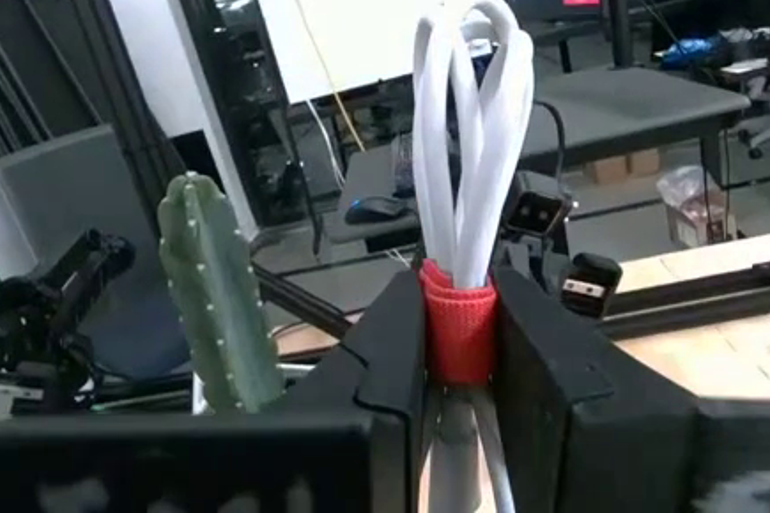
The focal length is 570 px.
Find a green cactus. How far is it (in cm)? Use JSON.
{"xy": [215, 292], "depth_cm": 43.3}
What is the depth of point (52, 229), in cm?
178.6
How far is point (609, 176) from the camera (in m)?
3.437
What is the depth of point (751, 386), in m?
0.579
